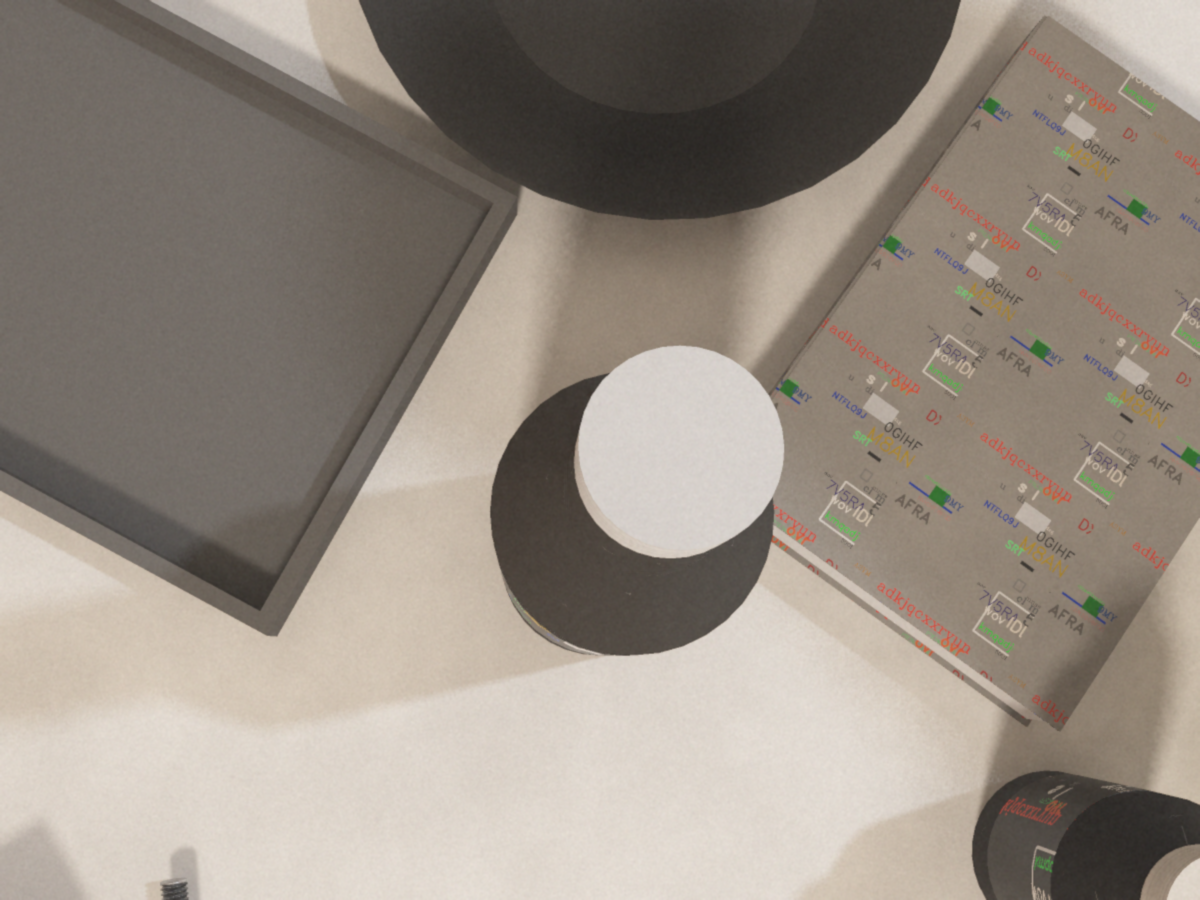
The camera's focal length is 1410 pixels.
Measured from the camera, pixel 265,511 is 0.43 m away.
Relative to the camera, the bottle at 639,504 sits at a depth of 0.20 m.
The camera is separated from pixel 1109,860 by 0.34 m.
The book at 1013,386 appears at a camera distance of 0.42 m.
